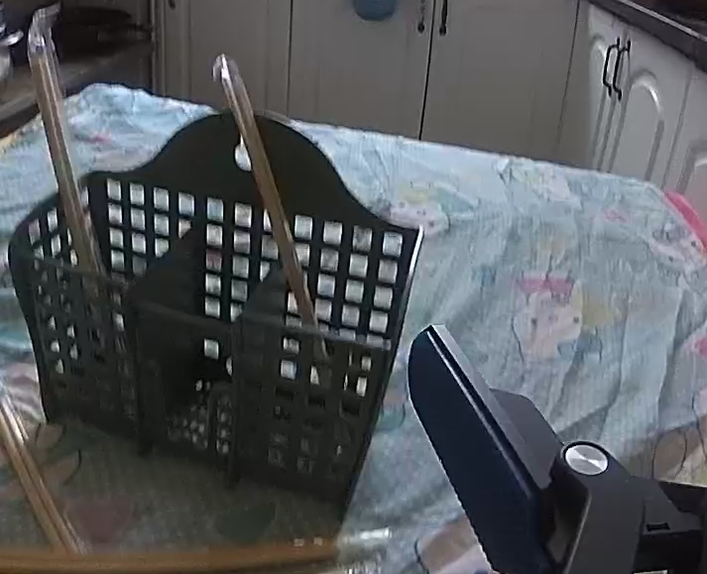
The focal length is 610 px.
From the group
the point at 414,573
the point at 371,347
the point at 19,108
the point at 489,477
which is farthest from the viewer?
the point at 19,108

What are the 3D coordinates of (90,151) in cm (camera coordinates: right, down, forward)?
(-27.5, -14.0, 58.7)

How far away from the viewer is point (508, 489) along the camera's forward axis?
3.45 inches

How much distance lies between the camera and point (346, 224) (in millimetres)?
281

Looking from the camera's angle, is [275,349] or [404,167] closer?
[275,349]

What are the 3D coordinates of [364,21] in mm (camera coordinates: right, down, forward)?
(52, -724, 1577)

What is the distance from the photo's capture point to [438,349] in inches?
4.46

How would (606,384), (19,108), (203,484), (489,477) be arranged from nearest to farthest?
(489,477) → (203,484) → (606,384) → (19,108)

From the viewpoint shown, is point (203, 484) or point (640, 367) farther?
point (640, 367)

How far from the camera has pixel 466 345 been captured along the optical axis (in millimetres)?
398

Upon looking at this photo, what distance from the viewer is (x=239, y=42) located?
1.662m

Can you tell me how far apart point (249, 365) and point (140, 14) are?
170.9 centimetres

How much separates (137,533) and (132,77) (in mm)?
1687

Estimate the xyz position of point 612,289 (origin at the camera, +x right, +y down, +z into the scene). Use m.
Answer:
(0.212, 0.010, 0.465)

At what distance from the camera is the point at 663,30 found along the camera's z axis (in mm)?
826

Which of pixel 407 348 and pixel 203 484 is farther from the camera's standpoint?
pixel 407 348

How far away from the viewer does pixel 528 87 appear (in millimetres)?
1608

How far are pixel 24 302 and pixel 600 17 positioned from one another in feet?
4.708

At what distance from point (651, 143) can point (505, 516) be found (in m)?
1.039

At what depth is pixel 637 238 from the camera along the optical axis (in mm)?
538

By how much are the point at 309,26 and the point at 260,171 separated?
1.509 m

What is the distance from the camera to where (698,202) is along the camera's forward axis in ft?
2.460

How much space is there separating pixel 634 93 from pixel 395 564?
106.7 centimetres
